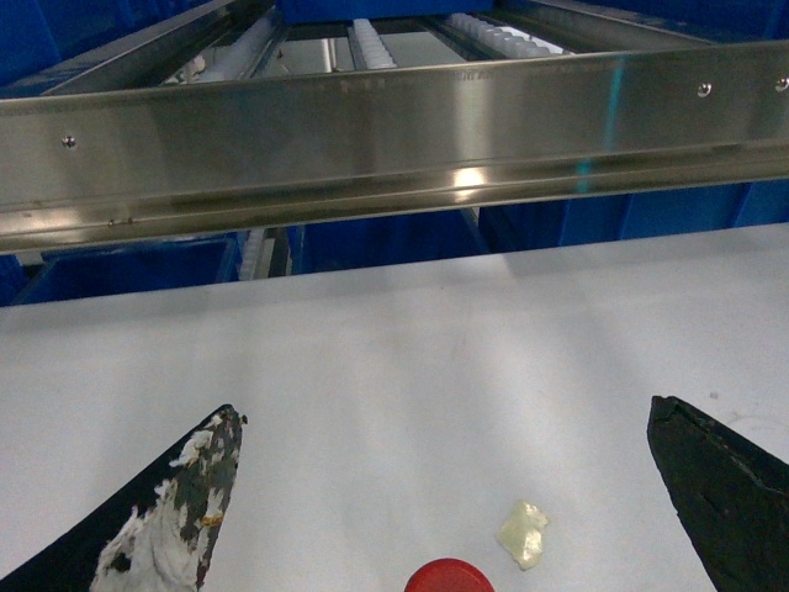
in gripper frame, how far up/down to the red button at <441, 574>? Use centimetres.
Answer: Down by 11.9 centimetres
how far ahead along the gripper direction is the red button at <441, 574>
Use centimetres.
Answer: About 4.0 centimetres
